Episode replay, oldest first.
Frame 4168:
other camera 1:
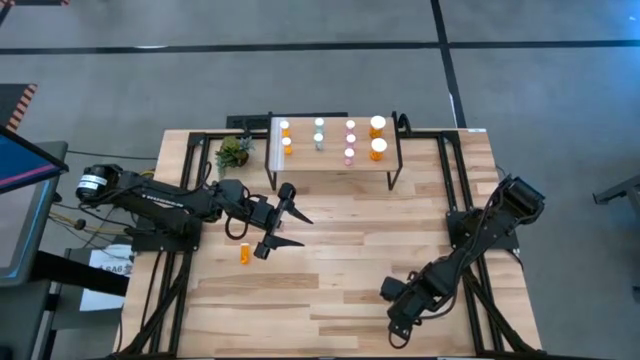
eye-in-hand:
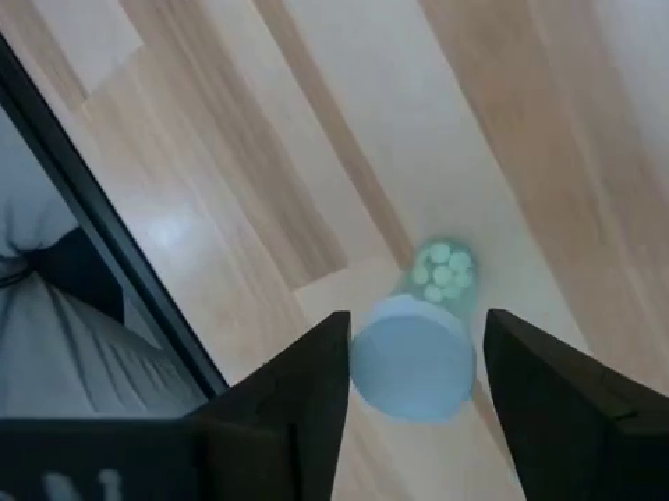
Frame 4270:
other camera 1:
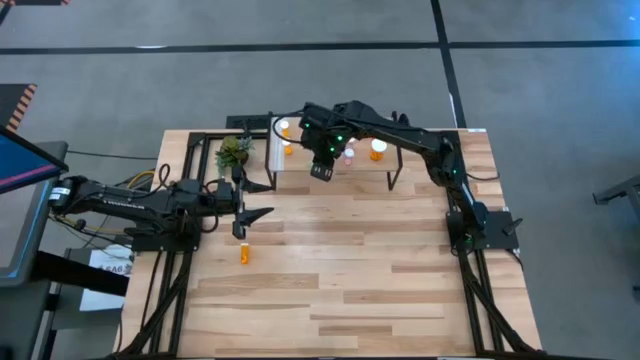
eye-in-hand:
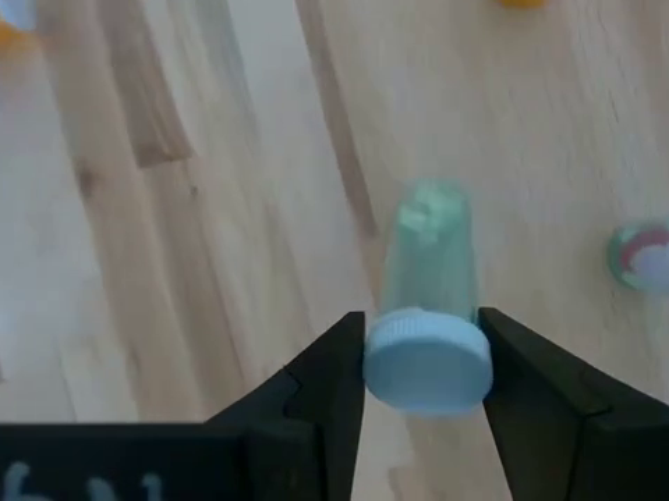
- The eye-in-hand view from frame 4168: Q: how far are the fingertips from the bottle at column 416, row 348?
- 0.015 meters.
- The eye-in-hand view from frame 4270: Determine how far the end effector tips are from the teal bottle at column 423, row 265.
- 0.017 meters.
